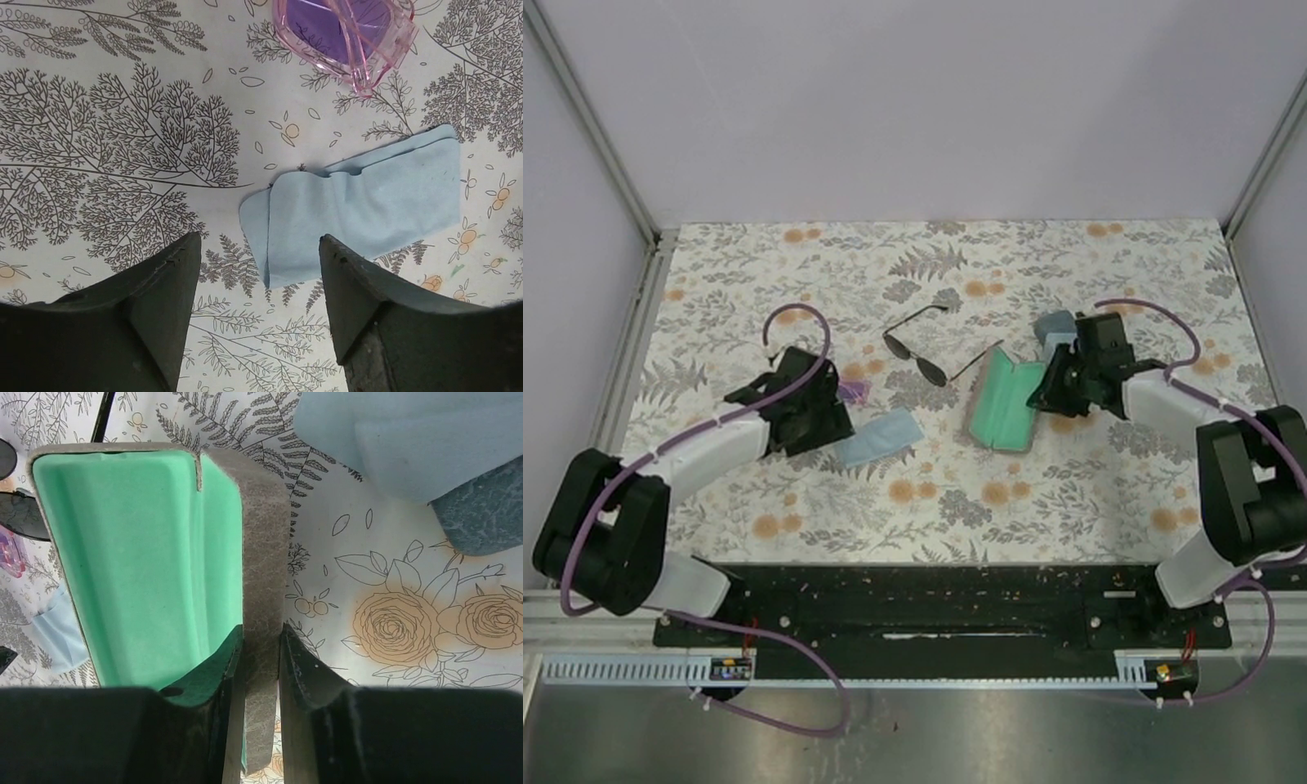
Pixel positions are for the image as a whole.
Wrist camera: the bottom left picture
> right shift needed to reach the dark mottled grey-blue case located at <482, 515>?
yep
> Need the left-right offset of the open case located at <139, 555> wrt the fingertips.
5.8 centimeters to the left
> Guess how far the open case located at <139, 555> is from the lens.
roughly 15.3 centimeters
